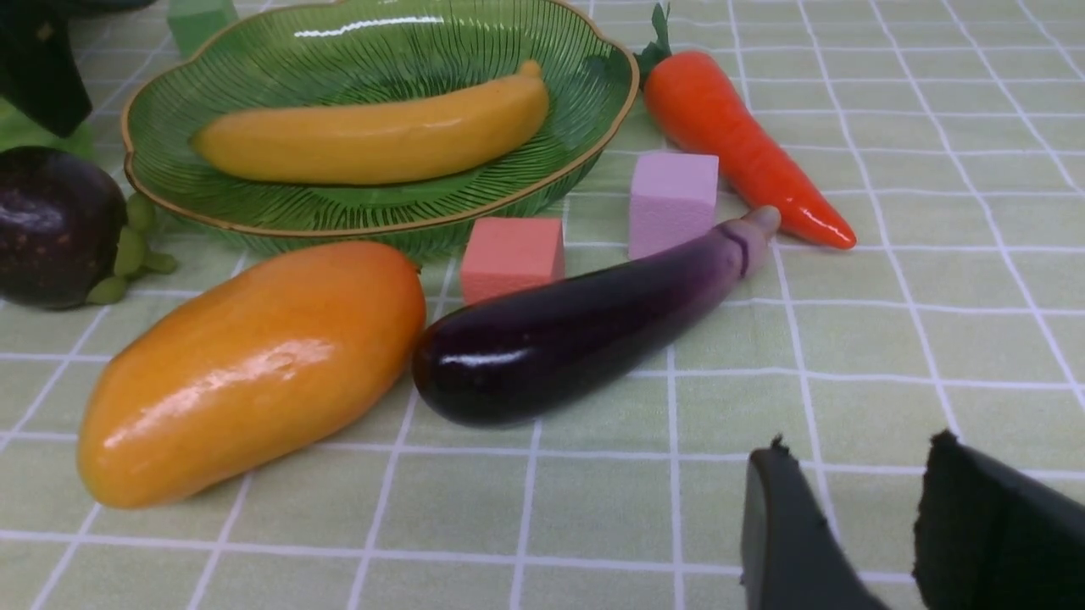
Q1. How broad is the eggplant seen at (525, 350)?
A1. 3.8 centimeters

